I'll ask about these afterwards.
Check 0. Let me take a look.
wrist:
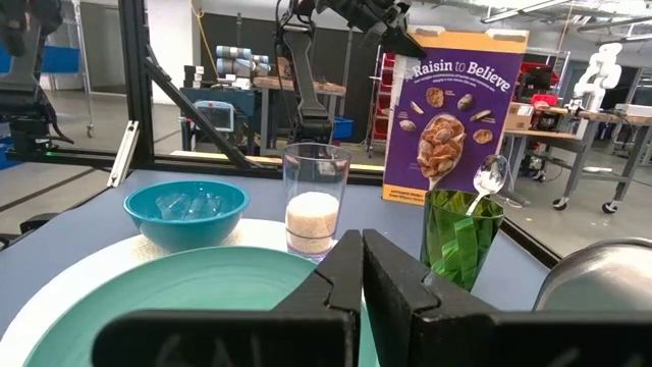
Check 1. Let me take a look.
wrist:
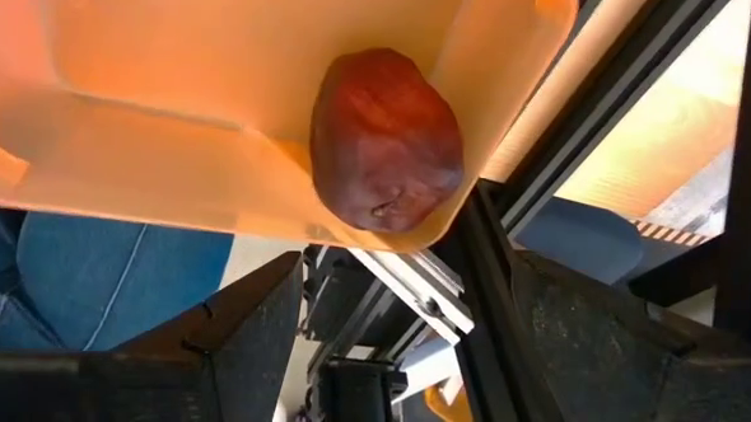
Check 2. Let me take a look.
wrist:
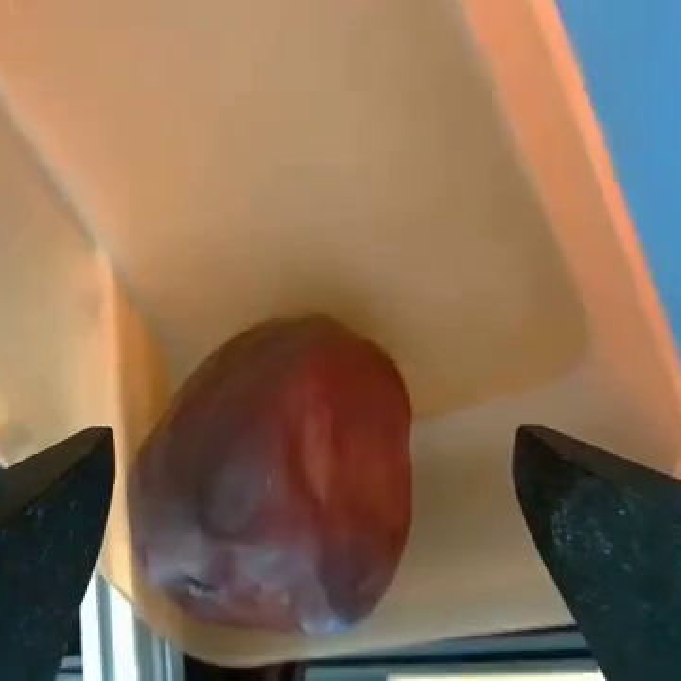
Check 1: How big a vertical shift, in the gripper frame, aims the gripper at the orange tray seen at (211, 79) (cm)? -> up by 3.8
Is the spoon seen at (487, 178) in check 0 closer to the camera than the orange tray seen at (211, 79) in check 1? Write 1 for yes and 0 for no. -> 0
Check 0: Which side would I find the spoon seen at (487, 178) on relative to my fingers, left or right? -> right
